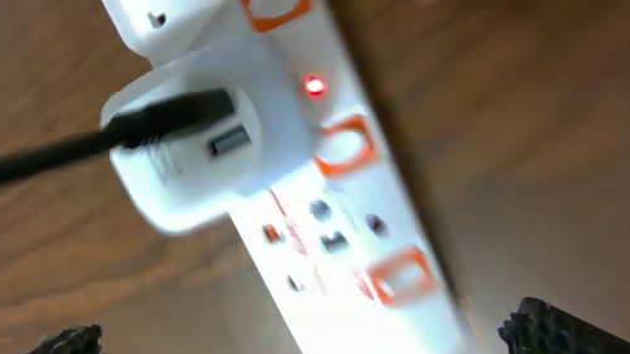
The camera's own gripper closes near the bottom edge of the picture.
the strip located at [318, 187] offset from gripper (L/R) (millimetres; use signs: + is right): 10
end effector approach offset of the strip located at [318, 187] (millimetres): 65
